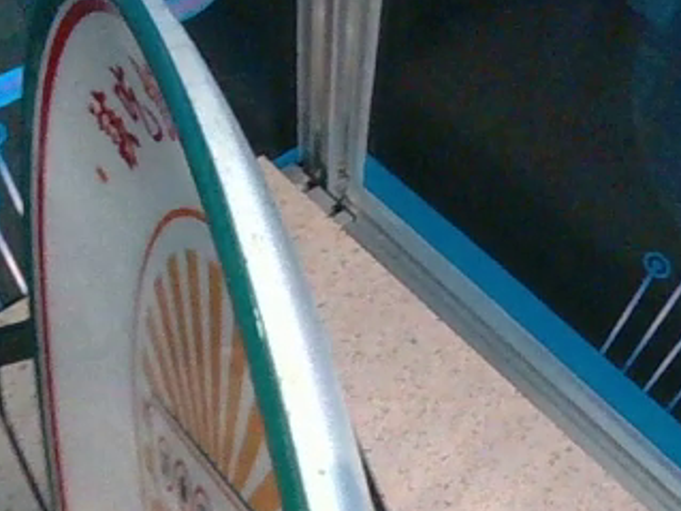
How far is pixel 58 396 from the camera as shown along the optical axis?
219 mm

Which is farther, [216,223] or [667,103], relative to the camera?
[667,103]

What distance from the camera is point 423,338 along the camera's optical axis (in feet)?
1.759

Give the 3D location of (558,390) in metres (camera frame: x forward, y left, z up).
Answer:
(0.552, -0.147, -0.090)

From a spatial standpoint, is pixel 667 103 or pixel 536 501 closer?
pixel 667 103

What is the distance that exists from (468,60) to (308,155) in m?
0.168

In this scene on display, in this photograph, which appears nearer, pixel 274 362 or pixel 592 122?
pixel 274 362

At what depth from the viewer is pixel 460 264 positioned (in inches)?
23.61

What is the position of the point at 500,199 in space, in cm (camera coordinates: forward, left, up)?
(55.2, -10.5, 3.6)

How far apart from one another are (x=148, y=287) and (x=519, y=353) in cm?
42.4

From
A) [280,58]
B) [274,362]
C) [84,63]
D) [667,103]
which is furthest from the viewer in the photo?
[280,58]

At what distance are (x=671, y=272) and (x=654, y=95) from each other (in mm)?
105

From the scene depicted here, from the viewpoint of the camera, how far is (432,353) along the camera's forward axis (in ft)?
1.738

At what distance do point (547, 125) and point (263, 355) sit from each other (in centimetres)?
44.0

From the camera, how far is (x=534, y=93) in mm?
480

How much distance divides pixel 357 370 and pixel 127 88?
38.7cm

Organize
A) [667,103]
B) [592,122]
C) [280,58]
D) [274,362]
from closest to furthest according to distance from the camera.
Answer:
[274,362]
[667,103]
[592,122]
[280,58]

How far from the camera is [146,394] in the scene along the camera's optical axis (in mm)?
184

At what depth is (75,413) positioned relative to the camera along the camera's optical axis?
214 mm

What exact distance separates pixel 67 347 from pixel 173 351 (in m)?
0.057

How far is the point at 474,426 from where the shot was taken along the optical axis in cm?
50.0

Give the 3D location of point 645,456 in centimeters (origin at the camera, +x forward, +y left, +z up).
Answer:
(52.0, -19.7, -12.9)

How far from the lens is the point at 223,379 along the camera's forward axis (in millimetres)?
145
